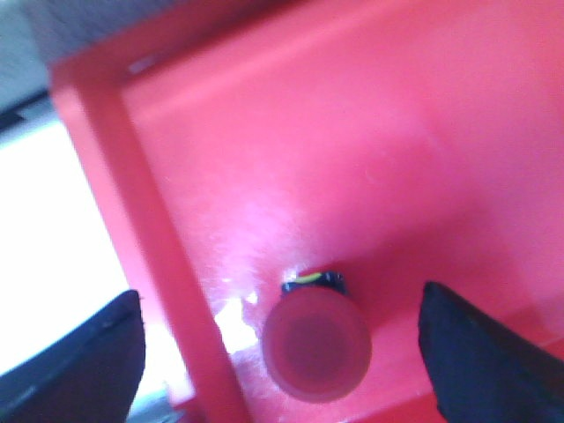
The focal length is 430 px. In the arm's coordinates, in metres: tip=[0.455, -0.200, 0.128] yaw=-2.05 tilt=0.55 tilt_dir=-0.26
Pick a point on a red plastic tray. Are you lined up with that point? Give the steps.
Red plastic tray: at (374, 141)
Going straight down, the gripper lands at: (302, 311)
Error right in the image: about 0.034 m
Error up in the image: about 0.080 m
Image right, in the arm's axes = (cos(yaw), sin(yaw)) = (cos(-2.05), sin(-2.05)) = (-0.461, -0.887)
Image up, in the arm's axes = (-sin(yaw), cos(yaw)) = (0.887, -0.461)
Move = error right * image right + error up * image up = 0.034 * (-0.461, -0.887) + 0.080 * (0.887, -0.461) = (0.055, -0.067) m
New position = tip + move = (0.455, -0.200) + (0.055, -0.067) = (0.510, -0.267) m
Length of the move = sqrt(0.055^2 + (-0.067)^2) = 0.087 m
Lined up (within 0.02 m)? 0.087 >= 0.02, so no
